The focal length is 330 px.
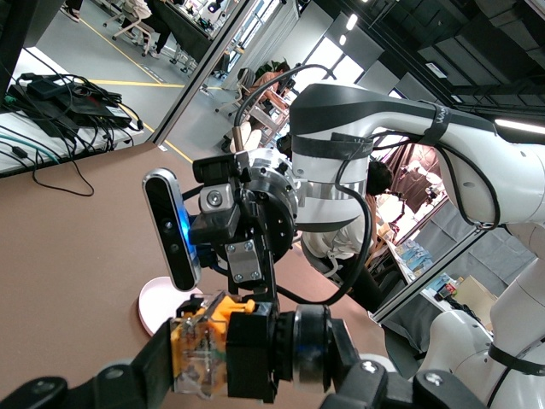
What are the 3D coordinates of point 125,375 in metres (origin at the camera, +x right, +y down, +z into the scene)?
(-0.049, 0.057, 0.109)

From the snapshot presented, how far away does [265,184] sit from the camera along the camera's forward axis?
319mm

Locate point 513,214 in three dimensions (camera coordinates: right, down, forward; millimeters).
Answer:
(305, 13, 412)

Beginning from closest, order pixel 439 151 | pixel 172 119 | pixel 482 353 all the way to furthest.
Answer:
1. pixel 439 151
2. pixel 482 353
3. pixel 172 119

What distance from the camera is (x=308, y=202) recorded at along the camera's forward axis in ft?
1.357

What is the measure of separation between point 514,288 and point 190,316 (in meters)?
0.593

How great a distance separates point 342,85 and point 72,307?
57.0 cm

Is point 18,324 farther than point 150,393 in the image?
Yes

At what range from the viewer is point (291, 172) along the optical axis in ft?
1.299

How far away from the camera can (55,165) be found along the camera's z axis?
0.880 metres

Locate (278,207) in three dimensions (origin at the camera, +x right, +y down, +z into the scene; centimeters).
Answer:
(0.5, 0.3, 31.8)

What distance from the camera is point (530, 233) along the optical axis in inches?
17.55

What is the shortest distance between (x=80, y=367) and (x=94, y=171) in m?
0.571

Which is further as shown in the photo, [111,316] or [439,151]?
[111,316]

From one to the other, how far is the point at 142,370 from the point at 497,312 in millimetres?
628

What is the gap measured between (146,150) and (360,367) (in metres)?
1.234

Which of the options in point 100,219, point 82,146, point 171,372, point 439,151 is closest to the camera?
point 171,372

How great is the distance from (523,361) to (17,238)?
897 millimetres

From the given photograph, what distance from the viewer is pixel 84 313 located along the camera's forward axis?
58.2cm

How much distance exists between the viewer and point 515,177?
15.57 inches

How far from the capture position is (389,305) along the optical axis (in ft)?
4.708

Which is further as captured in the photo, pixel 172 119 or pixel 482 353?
pixel 172 119

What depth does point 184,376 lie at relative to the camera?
5.31 inches
